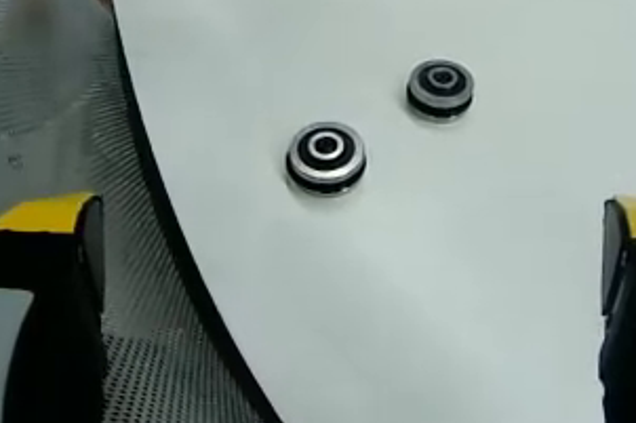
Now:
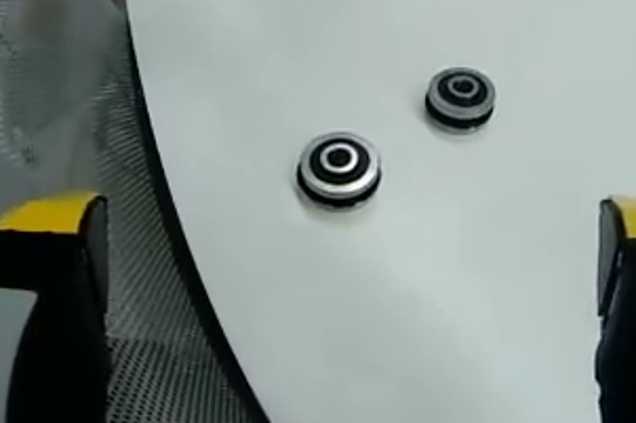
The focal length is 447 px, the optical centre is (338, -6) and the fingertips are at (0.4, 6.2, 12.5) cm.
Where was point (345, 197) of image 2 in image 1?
[332, 183]
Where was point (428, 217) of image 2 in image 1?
[414, 206]
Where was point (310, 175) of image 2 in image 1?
[298, 162]
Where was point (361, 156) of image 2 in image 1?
[346, 144]
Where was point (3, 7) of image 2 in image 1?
out of view
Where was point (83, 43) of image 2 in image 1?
[71, 45]
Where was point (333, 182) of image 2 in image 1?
[320, 168]
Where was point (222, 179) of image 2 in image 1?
[213, 172]
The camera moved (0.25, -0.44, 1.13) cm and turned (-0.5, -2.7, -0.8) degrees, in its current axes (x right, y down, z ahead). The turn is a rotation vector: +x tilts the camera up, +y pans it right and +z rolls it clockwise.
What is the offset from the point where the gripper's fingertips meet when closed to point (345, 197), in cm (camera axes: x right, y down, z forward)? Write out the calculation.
Same point in image 1: (332, 183)
Lens distortion: too large to triangulate
Depth: about 20.4 cm
Right of the camera: about 0.3 cm
Down from the camera: about 10.0 cm
Offset = (right, down, depth) - fingertips = (0.3, 10.0, 20.4) - (0.4, 6.2, 12.5) = (-0.1, 3.8, 7.9) cm
Between the fingers? no
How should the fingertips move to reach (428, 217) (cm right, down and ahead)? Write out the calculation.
Same point in image 1: (414, 206)
Lens distortion: too large to triangulate
Depth: about 20.5 cm
Right of the camera: about 4.6 cm
Down from the camera: about 11.4 cm
Offset = (right, down, depth) - fingertips = (4.6, 11.4, 20.5) - (0.4, 6.2, 12.5) = (4.2, 5.2, 8.0) cm
Between the fingers? no
